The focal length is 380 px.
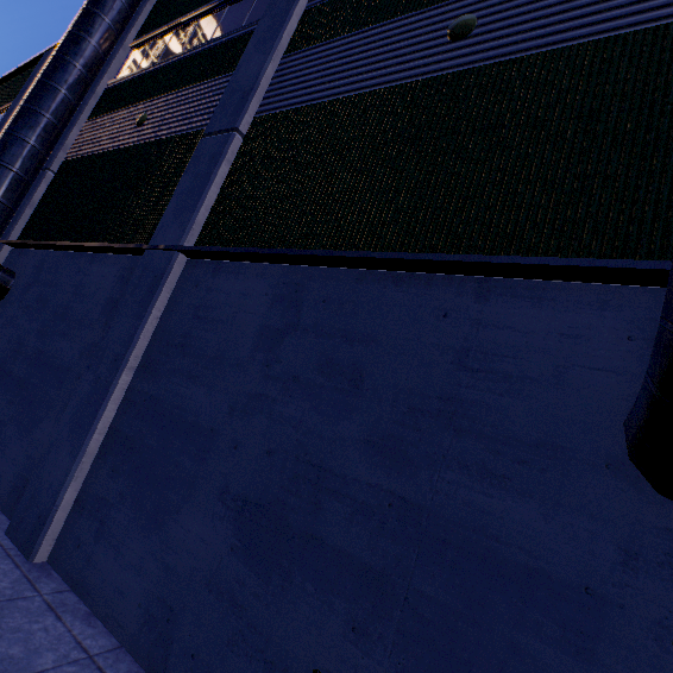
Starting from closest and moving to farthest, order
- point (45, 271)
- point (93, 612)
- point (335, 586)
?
point (335, 586), point (93, 612), point (45, 271)

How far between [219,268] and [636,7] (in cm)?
588

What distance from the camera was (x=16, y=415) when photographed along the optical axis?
7168 mm

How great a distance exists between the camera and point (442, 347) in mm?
3761

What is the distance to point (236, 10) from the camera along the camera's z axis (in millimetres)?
9898

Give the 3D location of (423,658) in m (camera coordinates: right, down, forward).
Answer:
(0.68, 2.49, 2.85)

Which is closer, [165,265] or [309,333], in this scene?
[309,333]

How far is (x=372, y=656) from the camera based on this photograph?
3010 mm

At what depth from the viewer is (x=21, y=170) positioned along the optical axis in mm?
9610

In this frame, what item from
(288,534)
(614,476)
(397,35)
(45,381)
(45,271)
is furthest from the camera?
(45,271)

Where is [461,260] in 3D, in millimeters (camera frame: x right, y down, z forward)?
(1224, -728, 3739)

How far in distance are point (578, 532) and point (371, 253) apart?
3.14 metres

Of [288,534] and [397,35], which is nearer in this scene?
[288,534]

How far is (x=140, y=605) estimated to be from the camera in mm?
4229

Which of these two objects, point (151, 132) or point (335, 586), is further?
point (151, 132)

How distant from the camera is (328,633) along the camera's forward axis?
323 centimetres

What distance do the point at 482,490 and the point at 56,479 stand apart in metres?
5.88

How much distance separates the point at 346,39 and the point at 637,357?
6791 millimetres

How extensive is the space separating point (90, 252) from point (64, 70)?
5664 millimetres

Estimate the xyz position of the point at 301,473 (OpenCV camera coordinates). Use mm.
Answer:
(-366, 1447, 3941)

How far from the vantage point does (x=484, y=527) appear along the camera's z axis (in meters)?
3.01

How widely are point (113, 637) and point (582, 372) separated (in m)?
5.65

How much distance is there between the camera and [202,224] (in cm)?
661
